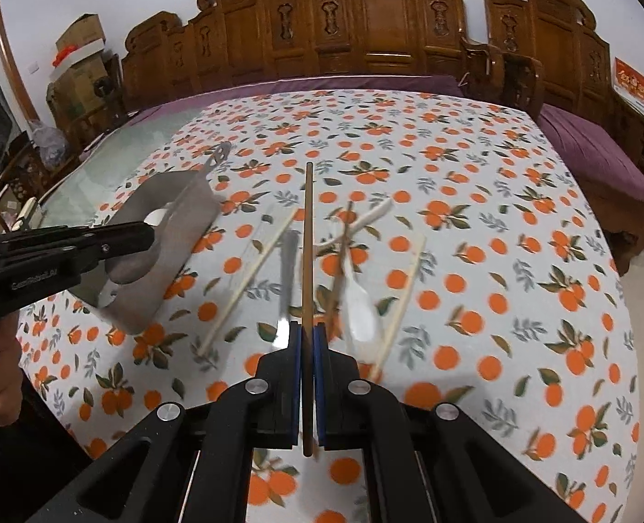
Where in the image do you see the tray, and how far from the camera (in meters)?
[189,228], 0.294 meters

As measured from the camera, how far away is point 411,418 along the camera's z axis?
0.07m

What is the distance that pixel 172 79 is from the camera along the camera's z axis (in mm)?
1283

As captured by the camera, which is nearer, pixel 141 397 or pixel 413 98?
pixel 141 397

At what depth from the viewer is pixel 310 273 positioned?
0.14 m

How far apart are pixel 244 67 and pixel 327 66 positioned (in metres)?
0.45

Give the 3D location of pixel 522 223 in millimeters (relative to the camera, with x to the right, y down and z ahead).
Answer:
(237, -44, 269)

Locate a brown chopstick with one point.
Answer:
(308, 237)

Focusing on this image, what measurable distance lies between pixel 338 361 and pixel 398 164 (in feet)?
1.08

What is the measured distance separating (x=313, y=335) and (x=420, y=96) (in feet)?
2.05

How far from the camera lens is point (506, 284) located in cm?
22.6

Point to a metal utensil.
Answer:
(288, 269)

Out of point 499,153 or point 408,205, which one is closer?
point 408,205

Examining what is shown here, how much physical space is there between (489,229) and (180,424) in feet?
1.03

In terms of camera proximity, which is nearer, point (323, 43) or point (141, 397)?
point (141, 397)

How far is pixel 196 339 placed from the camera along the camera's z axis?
0.764 ft

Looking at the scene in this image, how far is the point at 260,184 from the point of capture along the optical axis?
368 millimetres

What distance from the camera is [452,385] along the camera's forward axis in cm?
18.1

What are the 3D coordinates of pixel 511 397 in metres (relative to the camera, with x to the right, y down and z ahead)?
(0.148, 0.105, 0.164)

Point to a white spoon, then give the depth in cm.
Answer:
[358,306], 22.0 cm

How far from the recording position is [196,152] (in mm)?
482
